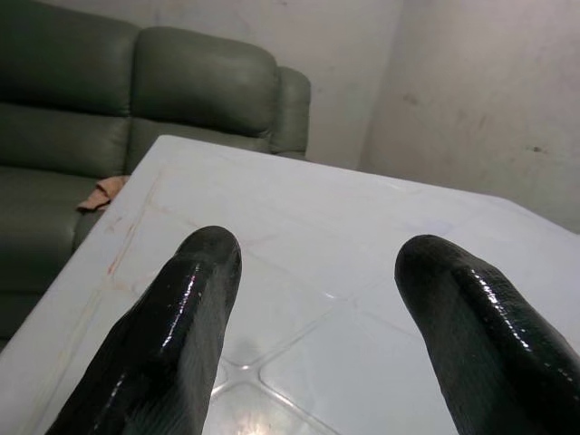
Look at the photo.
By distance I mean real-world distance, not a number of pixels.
(1) Q: distance between pixel (61,279) and pixel (372,232)? A rough figure will do.
Solution: 13 inches
(2) Q: distance between pixel (246,401) and pixel (419,244)? A rough figure will do.
Solution: 6 inches
(3) Q: distance between pixel (519,130) and pixel (468,198)? A rough figure will do.
Solution: 14 inches
(4) is pixel (61,279) more distant from the lens than pixel (468,198)
Yes or no?
Solution: no
(5) What is the distance between the camera and pixel (372,232)? A rough figure will do.
Solution: 18 inches
